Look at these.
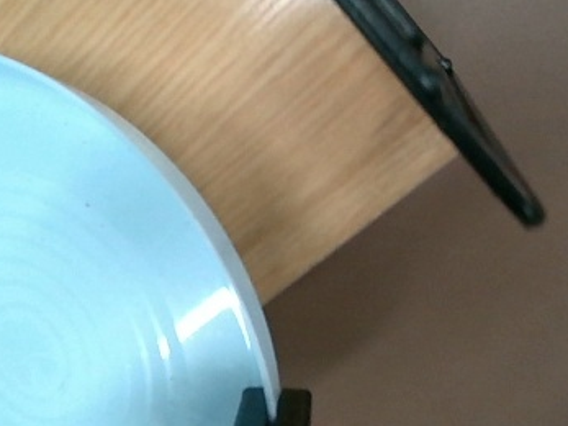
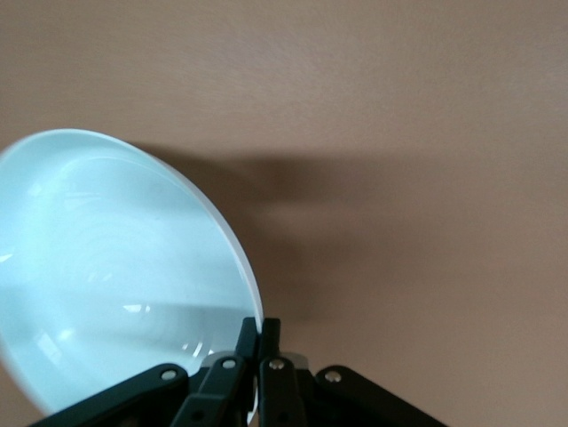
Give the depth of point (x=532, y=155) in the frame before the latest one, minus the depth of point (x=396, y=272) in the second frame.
110mm
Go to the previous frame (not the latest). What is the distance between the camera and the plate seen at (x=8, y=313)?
202mm
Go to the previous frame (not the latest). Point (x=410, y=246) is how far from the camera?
364mm
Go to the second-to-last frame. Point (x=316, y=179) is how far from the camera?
199mm
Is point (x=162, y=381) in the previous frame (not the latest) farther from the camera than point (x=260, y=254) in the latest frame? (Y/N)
N
